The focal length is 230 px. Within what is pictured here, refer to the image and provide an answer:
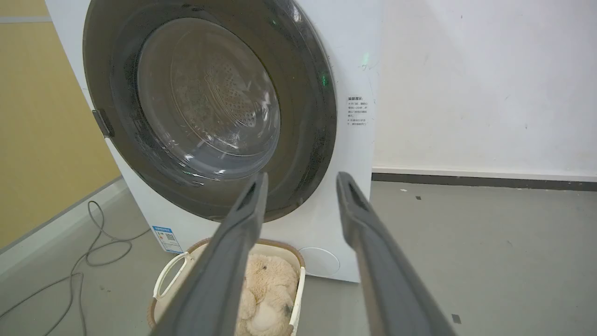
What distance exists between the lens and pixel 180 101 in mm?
481

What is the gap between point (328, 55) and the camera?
0.332 meters

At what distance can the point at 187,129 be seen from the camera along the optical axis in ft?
1.694

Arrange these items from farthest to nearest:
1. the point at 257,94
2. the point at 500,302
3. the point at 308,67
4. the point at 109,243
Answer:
the point at 109,243, the point at 500,302, the point at 257,94, the point at 308,67

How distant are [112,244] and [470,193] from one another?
1.372 metres

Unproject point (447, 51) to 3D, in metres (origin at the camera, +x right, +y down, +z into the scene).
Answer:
(0.471, -0.361, 0.692)

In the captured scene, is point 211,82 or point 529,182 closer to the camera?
point 211,82

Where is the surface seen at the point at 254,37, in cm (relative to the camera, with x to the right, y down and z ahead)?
(-6.1, -19.0, 33.1)

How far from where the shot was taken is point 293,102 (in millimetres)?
358

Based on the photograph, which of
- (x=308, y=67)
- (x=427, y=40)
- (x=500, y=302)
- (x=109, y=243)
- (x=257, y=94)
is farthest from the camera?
(x=109, y=243)

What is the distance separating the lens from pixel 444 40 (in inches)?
26.79

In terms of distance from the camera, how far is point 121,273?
705 mm

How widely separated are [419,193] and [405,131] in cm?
26.0

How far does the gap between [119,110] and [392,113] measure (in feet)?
2.636

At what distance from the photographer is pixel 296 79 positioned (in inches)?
13.27

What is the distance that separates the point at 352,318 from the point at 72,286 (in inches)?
33.26

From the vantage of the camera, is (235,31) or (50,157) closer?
(235,31)

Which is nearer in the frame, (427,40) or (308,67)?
(308,67)

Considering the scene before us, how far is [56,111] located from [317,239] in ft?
3.630

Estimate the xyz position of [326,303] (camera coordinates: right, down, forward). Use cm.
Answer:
(7.5, 34.4, 57.0)

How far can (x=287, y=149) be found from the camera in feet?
1.321

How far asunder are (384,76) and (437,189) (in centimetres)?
50.6

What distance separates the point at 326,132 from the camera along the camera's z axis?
347 millimetres
